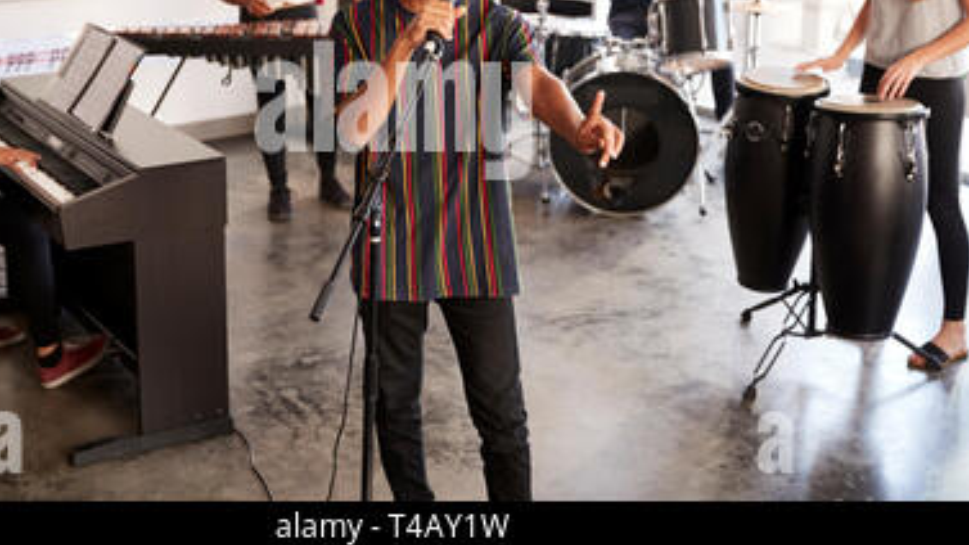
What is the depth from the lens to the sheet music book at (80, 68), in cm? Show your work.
Opposite edges: (103, 28), (52, 107)
True span across the view: about 28.3 cm
Span in pixels = sqrt((103 - 52)^2 + (107 - 28)^2) = 94 px
Focal length: about 1380 px
Depth = focal length * true span / span in pixels = 1380 * 28.3 / 94 = 415.5 cm
